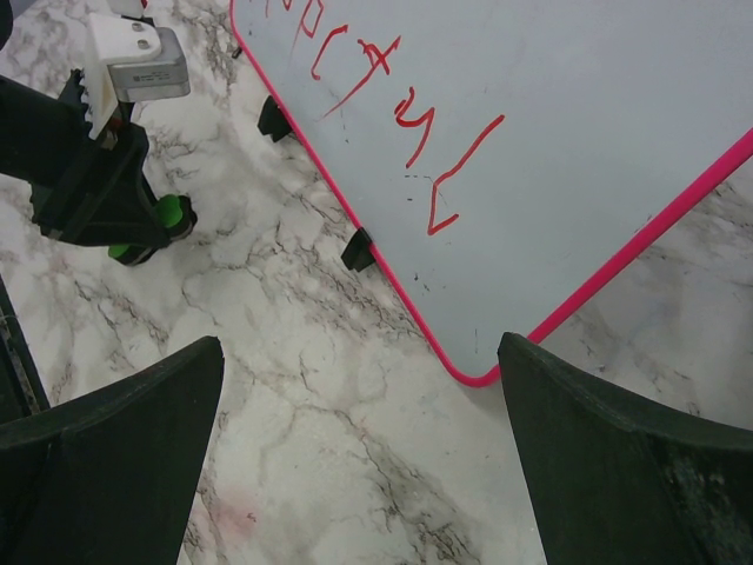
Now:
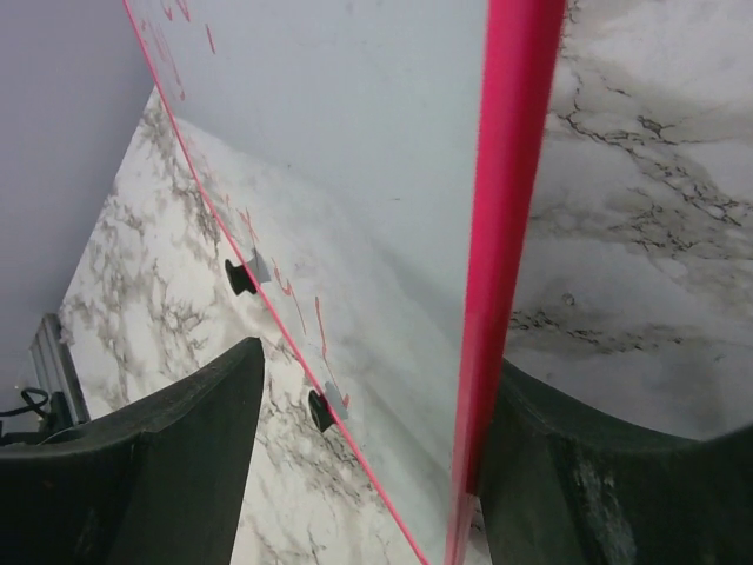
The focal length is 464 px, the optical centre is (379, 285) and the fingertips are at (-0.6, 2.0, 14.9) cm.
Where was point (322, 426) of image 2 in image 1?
[361, 262]
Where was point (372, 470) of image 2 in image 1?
[413, 300]
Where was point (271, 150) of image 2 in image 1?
out of view
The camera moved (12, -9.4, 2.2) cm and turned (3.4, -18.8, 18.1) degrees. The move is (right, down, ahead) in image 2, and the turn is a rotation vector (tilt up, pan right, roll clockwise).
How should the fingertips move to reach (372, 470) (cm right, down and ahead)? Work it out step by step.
In image 1: (413, 300)
Lens distortion: small
Corrected for the turn = (413, 300) rotated by (-3.4, 18.8, -18.1) degrees = (582, 292)
Shift in x = 582 - 372 = 210 px
Pixels from centre = 582 - 379 = 203 px
Depth = (focal length * move right - pixels from centre * move ahead) / shift = (464 * 12 - 203 * 2.2) / 210 = (5568 - 446.6) / 210 = 5121.4 / 210 = 24.4 cm
Right of the camera = (x - centre x) * depth / focal length = (372 - 379) * 24.4 / 464 = -0.4 cm
Down from the camera = (y - centre y) * depth / focal length = (470 - 285) * 24.4 / 464 = 9.7 cm
From the fingertips = (right, down, depth) - fingertips = (-0.4, 9.7, 24.4) - (-0.6, 2.0, 14.9) = (0.2, 7.7, 9.5) cm
Between the fingers? no
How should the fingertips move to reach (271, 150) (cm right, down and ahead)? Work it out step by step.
In image 1: out of view, so can't triangulate
Depth ~ 14.3 cm
Right of the camera = (x - centre x) * depth / focal length = (271 - 379) * 14.3 / 464 = -3.3 cm
Down from the camera = (y - centre y) * depth / focal length = (150 - 285) * 14.3 / 464 = -4.2 cm
From the fingertips = (right, down, depth) - fingertips = (-3.3, -4.2, 14.3) - (-0.6, 2.0, 14.9) = (-2.7, -6.2, -0.6) cm
Between the fingers? no
